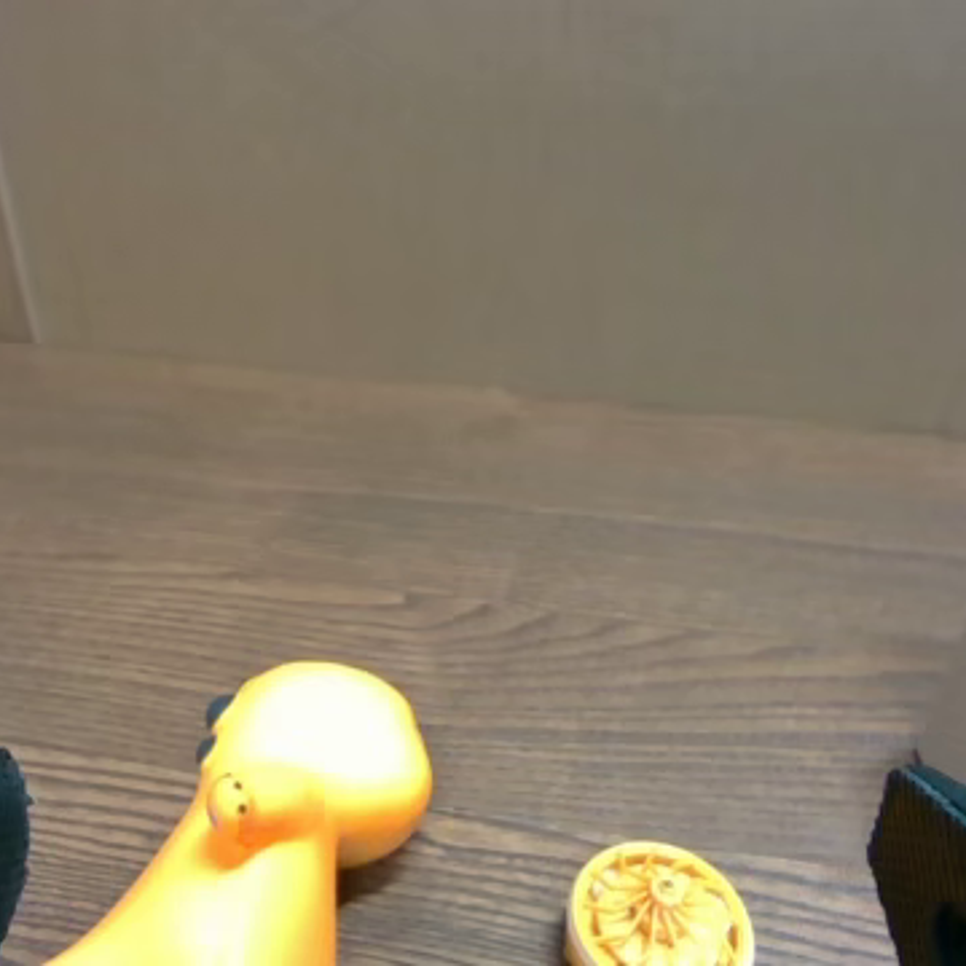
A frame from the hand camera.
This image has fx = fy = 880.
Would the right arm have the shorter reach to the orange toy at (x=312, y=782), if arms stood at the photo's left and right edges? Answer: No.
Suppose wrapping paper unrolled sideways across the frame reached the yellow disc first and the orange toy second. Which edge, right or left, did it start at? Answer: Right.
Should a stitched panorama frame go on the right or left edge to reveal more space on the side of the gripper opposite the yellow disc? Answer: Left.
